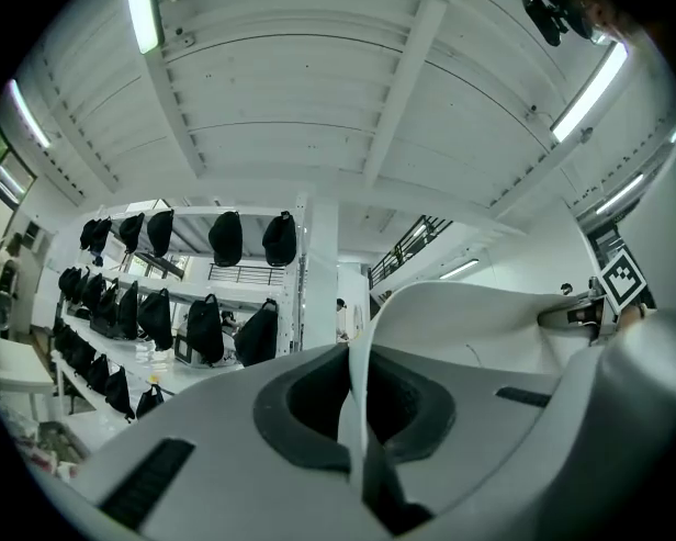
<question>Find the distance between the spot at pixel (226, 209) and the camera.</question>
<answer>28.1 in.</answer>
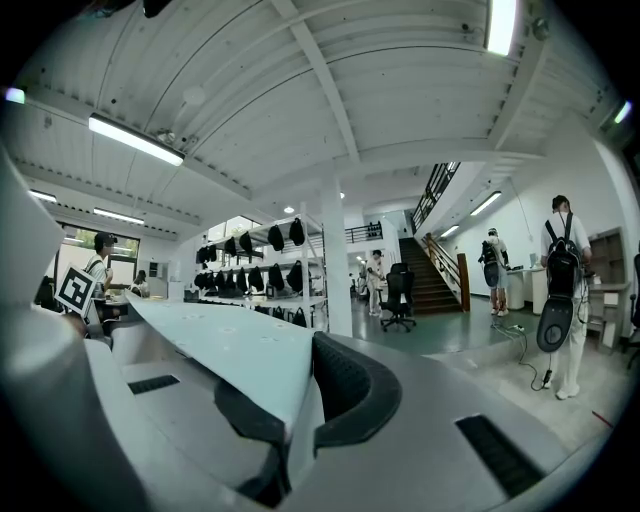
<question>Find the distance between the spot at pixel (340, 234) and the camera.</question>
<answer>69.2 in.</answer>
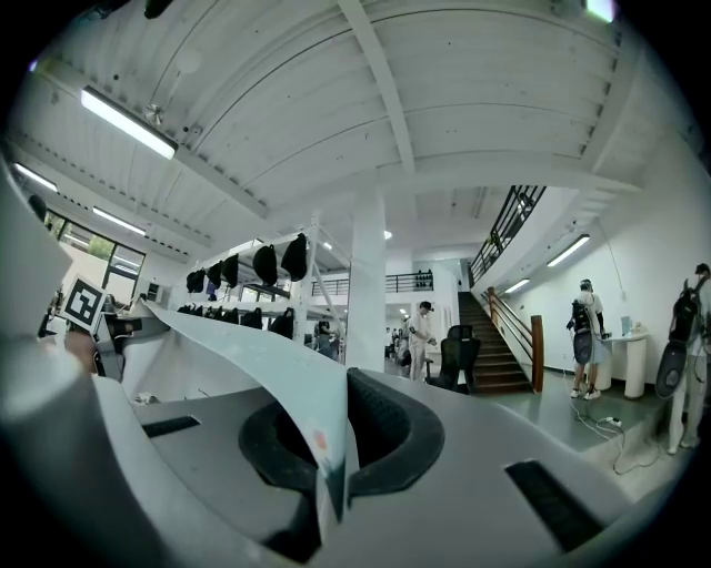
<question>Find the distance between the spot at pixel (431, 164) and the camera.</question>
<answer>49.0 in.</answer>
